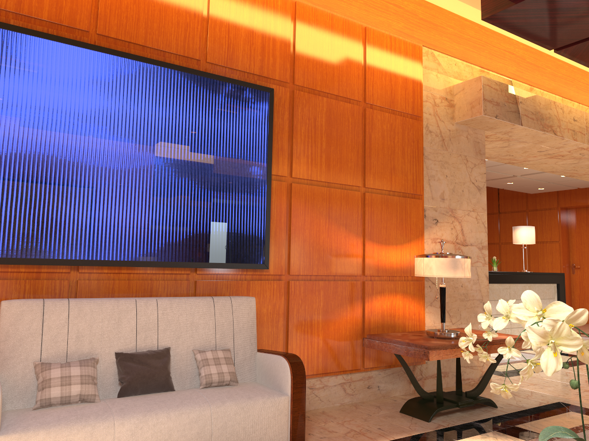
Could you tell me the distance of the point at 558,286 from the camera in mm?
9058

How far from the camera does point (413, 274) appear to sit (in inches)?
192

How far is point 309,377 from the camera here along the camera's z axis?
4141mm

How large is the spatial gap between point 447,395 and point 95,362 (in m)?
2.85

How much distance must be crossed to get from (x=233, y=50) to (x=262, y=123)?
2.00 ft

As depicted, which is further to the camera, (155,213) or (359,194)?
(359,194)

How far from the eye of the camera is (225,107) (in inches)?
152

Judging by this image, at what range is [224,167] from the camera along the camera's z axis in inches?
150

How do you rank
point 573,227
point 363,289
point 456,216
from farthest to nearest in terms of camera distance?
point 573,227 → point 456,216 → point 363,289

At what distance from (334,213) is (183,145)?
1.47 m

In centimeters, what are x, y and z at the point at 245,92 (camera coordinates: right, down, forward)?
(-38, -84, 398)

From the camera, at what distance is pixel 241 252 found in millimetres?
3828

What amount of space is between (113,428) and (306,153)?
255 cm

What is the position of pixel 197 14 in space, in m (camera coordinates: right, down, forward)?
(-0.74, -1.41, 3.87)

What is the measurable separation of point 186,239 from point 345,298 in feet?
5.09

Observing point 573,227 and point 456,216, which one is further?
point 573,227

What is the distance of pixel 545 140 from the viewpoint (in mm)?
6176

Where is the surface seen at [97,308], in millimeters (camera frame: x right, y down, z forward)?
(-1172, 643, 3032)

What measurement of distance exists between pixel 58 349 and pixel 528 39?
15.0 feet

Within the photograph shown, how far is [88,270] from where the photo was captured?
3267 mm

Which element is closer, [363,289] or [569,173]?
[363,289]

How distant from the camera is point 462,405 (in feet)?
13.4

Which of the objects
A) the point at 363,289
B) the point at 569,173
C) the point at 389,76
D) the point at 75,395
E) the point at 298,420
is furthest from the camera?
the point at 569,173
